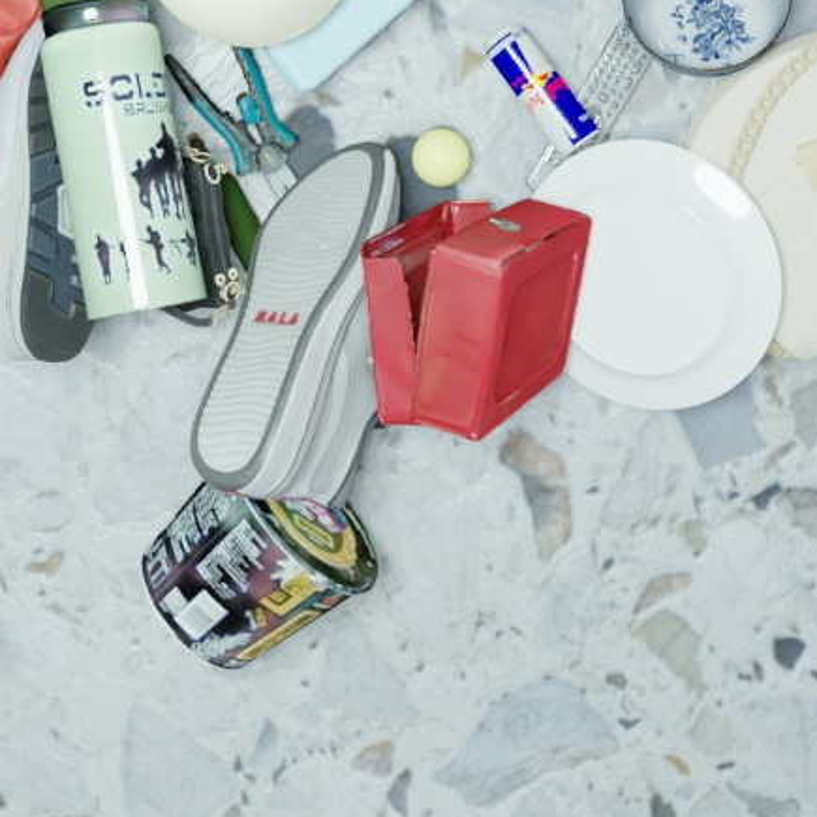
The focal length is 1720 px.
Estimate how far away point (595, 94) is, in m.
1.189
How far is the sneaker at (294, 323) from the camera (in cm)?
113.9
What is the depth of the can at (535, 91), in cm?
117.4
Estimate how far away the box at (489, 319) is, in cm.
111.9
